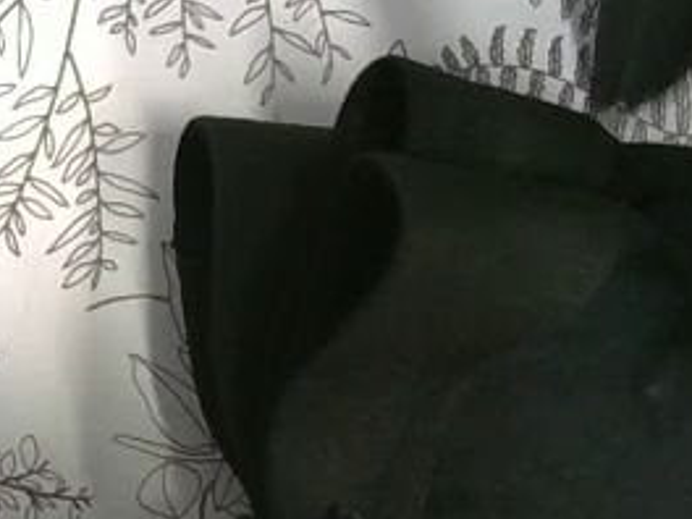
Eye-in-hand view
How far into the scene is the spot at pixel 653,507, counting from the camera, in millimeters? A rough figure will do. I'd estimate 164 millimetres.
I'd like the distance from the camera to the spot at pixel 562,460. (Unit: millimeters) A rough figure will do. It's about 159 millimetres away.
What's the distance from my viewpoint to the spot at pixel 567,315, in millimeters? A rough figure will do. The camera is 147 millimetres from the spot at pixel 567,315.
